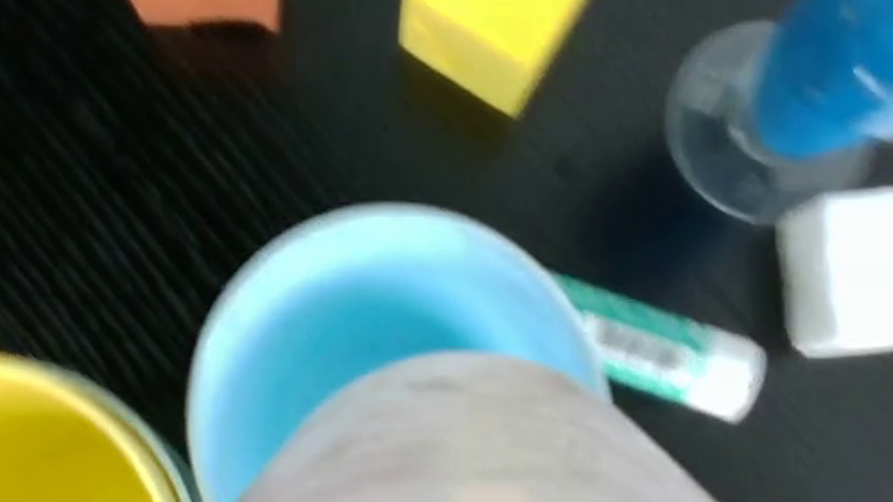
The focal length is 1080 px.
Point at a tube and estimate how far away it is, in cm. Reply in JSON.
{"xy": [667, 357], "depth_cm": 27.4}
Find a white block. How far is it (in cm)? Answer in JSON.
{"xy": [856, 275], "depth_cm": 27.1}
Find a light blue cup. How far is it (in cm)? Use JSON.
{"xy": [372, 343], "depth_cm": 26.5}
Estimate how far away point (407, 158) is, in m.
0.284
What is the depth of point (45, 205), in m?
0.281
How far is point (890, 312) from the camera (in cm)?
27.1
